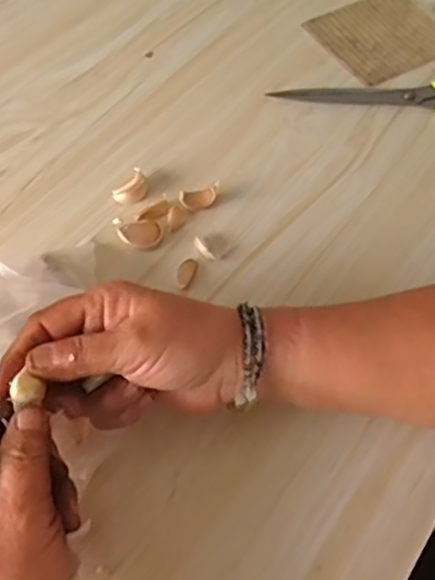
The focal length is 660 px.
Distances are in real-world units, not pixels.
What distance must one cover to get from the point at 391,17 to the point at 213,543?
1.590 feet

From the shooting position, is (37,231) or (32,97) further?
(32,97)

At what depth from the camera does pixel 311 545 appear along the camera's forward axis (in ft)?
1.25

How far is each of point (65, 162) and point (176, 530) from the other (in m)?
0.29

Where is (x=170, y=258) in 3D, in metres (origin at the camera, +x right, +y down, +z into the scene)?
(-0.033, -0.024, 0.473)

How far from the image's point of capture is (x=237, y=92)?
56.0 centimetres

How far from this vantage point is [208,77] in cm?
57.3

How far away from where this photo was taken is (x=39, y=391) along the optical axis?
347 mm

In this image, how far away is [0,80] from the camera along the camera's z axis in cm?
57.2

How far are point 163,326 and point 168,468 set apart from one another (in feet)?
0.32

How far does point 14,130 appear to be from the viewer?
1.769 feet

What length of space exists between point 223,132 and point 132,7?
0.20 metres

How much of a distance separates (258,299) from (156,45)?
0.914 ft

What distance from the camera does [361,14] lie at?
1.989 ft

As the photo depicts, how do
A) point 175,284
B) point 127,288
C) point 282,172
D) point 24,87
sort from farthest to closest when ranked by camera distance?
1. point 24,87
2. point 282,172
3. point 175,284
4. point 127,288

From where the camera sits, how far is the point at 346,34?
23.33 inches

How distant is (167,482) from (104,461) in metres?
0.04

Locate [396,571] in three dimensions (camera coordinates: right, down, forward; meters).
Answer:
(0.099, 0.152, 0.379)

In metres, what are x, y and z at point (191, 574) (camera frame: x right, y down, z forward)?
(-0.013, 0.149, 0.378)

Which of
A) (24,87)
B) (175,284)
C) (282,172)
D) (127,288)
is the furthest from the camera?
(24,87)

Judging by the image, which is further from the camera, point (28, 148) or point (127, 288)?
point (28, 148)

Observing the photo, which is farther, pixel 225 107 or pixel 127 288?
pixel 225 107

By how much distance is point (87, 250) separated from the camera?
0.48m
